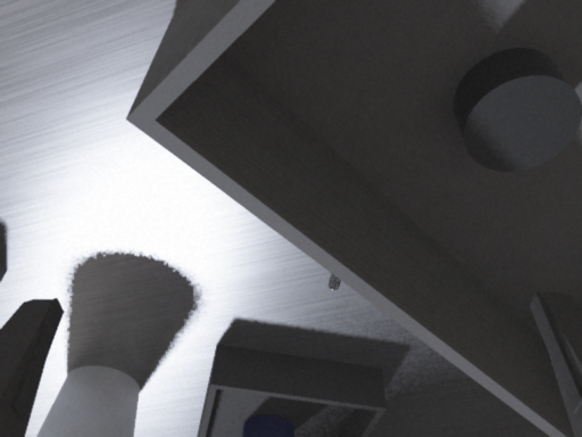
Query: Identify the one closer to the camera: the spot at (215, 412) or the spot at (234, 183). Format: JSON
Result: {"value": "spot at (234, 183)"}
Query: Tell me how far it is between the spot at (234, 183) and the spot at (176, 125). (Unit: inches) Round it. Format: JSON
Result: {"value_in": 1}
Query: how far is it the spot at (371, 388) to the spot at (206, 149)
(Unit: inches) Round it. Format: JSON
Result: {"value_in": 9}
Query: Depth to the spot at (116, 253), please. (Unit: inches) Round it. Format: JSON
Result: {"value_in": 11}
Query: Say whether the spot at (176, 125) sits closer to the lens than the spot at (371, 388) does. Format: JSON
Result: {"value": true}
